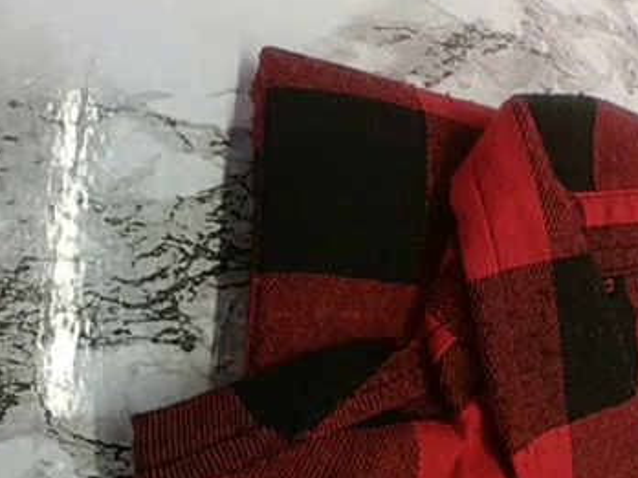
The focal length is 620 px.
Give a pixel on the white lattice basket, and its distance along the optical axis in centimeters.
White lattice basket not found.
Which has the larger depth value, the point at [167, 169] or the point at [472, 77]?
point at [472, 77]
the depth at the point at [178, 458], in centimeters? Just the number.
10.0
